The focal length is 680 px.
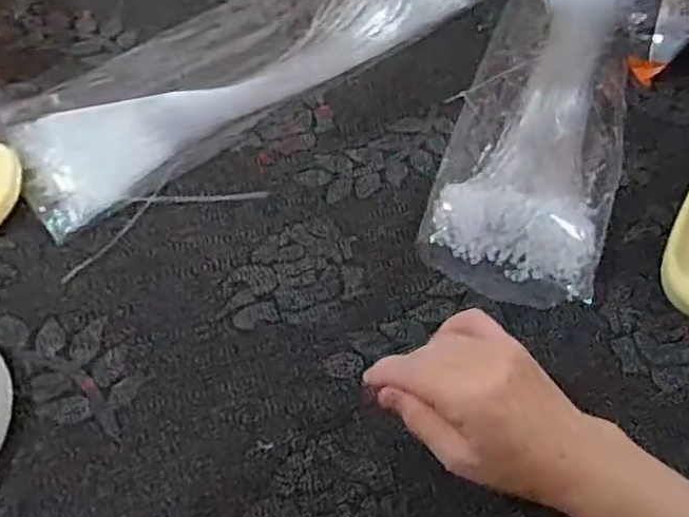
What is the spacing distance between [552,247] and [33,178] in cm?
40.3

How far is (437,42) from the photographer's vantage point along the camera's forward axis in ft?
2.149

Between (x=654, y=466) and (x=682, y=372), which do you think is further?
(x=682, y=372)

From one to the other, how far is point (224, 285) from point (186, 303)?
0.091 feet

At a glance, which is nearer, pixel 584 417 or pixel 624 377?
pixel 584 417

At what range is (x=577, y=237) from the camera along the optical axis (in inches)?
18.86

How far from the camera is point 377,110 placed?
2.010 feet

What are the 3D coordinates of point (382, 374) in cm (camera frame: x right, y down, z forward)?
(2.4, 6.4, 39.3)

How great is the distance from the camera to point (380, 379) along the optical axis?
39.4cm

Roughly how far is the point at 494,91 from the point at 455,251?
0.585 feet

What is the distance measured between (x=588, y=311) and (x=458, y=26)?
0.337 m

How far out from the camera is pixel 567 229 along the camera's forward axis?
482 millimetres

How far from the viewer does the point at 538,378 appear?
0.378 m

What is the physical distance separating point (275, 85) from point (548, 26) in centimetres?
26.9

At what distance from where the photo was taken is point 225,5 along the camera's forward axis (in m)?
0.696

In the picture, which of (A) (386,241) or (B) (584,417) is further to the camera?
(A) (386,241)

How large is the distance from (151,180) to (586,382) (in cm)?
37.1

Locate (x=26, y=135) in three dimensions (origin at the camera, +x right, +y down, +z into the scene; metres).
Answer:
(-0.242, -0.100, 0.597)

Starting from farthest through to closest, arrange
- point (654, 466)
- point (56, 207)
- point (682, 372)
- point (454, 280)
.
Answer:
1. point (56, 207)
2. point (454, 280)
3. point (682, 372)
4. point (654, 466)

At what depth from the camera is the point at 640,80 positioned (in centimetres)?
60.5

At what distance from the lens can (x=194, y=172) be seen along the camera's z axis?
587 mm

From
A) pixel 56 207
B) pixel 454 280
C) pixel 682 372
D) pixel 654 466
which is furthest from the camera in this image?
pixel 56 207

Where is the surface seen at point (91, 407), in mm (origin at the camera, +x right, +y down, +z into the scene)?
(-155, 93, 490)
